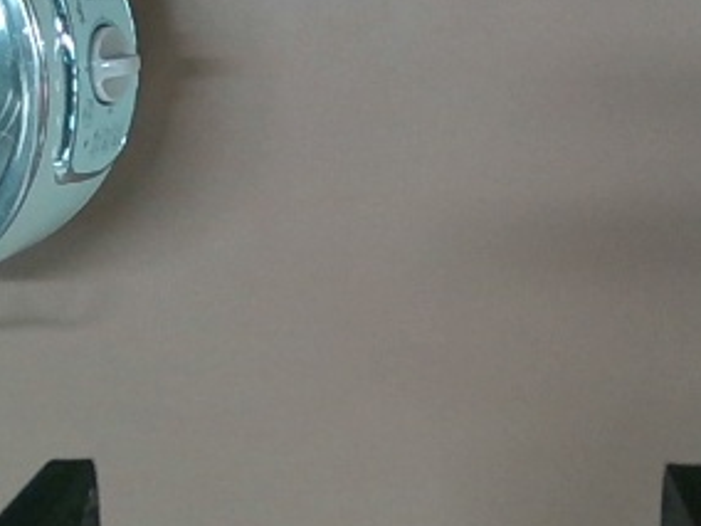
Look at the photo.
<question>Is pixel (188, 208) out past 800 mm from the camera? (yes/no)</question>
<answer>no</answer>
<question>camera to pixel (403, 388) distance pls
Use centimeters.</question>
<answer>61.8 cm</answer>
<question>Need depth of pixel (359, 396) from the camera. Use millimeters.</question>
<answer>623 mm</answer>
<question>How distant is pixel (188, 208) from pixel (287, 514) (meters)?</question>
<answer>0.213 m</answer>
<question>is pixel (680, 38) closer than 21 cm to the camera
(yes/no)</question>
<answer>no</answer>
